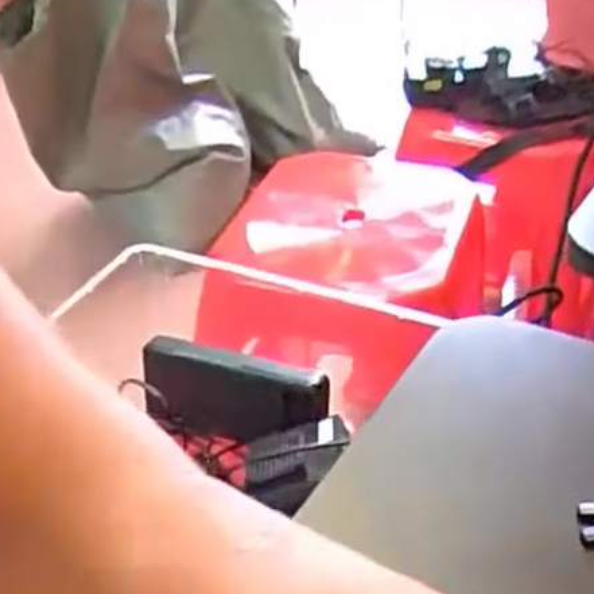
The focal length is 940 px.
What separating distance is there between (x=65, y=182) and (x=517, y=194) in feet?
3.54

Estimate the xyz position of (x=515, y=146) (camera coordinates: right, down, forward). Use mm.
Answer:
(292, -201, 1270)

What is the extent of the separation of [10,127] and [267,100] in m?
0.59

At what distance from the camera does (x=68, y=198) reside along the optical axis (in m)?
2.02

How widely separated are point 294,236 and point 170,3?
2.983ft

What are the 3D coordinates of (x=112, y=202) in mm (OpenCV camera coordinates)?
(-381, -193, 1957)

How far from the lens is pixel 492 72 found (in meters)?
1.29

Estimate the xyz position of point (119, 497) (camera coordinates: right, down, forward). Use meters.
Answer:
(-0.036, 0.041, 0.190)

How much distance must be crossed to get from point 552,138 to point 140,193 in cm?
91.1

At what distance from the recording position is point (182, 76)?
1.97 metres

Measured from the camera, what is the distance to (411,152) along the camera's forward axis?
1252mm

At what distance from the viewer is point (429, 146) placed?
127.9 cm

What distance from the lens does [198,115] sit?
1903 millimetres

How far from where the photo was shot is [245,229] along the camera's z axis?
1.07 metres

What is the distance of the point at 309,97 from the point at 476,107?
918mm

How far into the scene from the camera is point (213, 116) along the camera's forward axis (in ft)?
6.29

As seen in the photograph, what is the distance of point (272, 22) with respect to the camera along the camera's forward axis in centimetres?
198.3

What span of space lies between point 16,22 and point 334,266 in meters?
0.95
